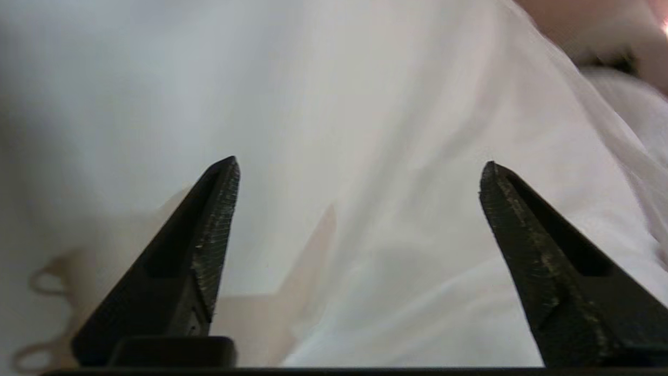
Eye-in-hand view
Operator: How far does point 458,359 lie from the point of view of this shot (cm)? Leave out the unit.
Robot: 23.4
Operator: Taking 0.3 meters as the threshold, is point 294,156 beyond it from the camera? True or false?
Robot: false
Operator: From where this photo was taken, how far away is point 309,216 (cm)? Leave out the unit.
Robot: 17.3
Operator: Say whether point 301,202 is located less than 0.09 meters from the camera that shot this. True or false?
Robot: false
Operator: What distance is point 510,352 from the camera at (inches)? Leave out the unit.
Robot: 9.4
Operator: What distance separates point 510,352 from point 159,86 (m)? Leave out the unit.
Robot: 0.266
